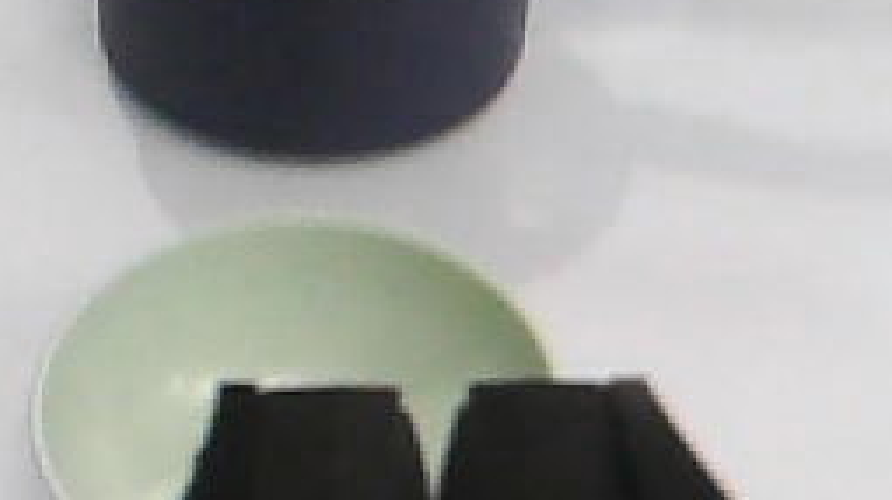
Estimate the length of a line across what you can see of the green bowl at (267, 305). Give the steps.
Physical span ≈ 13.2 cm
Edges: (39, 447), (501, 295)
Span in the image = √((501 - 39)² + (447 - 295)²) = 486 px
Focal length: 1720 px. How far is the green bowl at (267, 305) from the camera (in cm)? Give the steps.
Depth = focal length · physical span / span in the image = 1720 · 13.2 / 486 = 46.7 cm
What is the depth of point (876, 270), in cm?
58.6
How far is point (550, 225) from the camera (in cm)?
59.2
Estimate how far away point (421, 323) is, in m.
0.50
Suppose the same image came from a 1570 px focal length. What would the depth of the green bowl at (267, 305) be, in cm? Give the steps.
Depth = focal length · physical span / span in the image = 1570 · 13.2 / 486 = 42.6 cm
